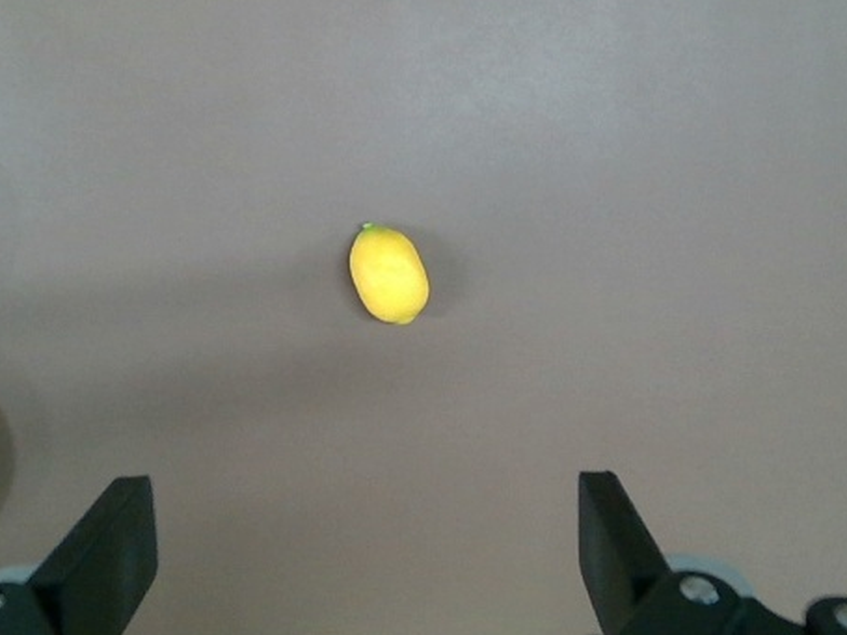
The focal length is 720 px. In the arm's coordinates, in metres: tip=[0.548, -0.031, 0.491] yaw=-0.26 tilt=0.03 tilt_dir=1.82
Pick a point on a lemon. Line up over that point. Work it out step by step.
Lemon: at (388, 272)
Going straight down, the gripper lands at: (406, 244)
Error right in the image ≈ -0.015 m
Error up in the image ≈ -0.021 m
Image right, in the arm's axes = (cos(yaw), sin(yaw)) = (cos(-0.26), sin(-0.26)) = (0.966, -0.257)
Image up, in the arm's axes = (-sin(yaw), cos(yaw)) = (0.257, 0.966)
Move = error right × image right + error up × image up = -0.015 × (0.966, -0.257) + (-0.021) × (0.257, 0.966) = (-0.020, -0.016) m
Target = tip + move = (0.548, -0.031) + (-0.020, -0.016) = (0.528, -0.047) m
Distance to move = √((-0.020)² + (-0.016)²) = 0.026 m
Lined up to begin with (within 0.02 m)? 0.026 ≥ 0.02, so no
